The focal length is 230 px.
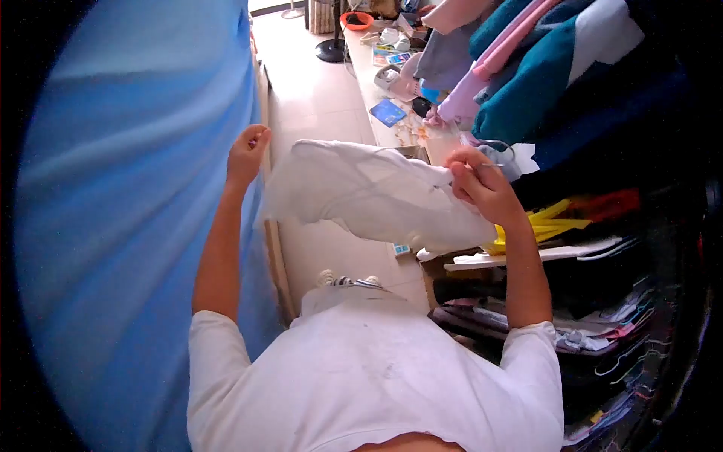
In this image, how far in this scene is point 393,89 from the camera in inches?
41.54

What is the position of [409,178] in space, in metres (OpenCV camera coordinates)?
(0.054, -0.066, 0.297)

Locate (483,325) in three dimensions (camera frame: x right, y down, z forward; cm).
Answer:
(40.5, 33.8, 69.1)

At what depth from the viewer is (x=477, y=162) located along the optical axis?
0.238 meters

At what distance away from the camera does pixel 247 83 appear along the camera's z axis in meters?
0.720

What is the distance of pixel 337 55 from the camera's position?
1464 mm

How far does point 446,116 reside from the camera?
60.9cm

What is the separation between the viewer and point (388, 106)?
41.76 inches

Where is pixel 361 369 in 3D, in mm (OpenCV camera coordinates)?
(-6, 140, 202)

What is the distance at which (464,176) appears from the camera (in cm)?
25.2

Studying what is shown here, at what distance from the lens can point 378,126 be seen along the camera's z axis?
3.478 ft

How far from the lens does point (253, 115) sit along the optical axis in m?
0.771
